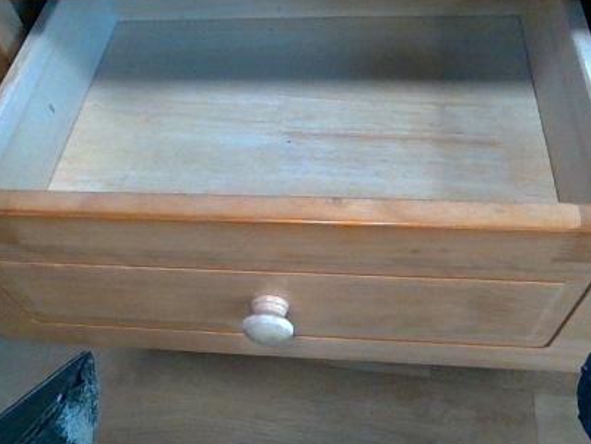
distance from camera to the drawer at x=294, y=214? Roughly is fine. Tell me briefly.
Somewhere near 236 millimetres.
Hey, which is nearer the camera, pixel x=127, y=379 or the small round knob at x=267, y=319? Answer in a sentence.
The nearer one is the small round knob at x=267, y=319.
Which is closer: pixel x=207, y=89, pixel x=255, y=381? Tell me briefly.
Pixel x=207, y=89, it seems.
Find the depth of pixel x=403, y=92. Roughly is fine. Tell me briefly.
Around 426 millimetres.
